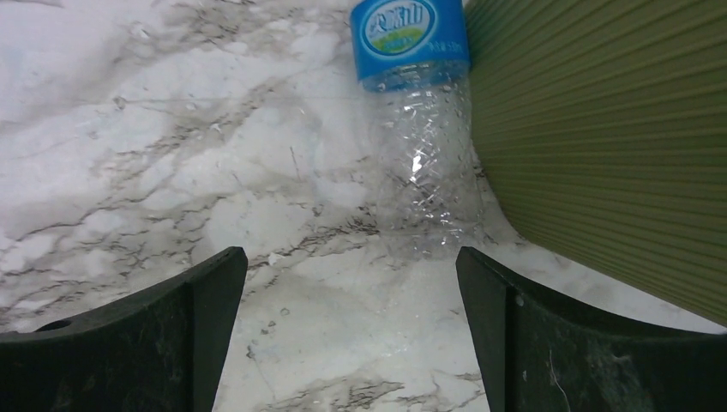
The gap between the jaw tips and the blue-labelled bottle at x=410, y=34 is about 123 millimeters.
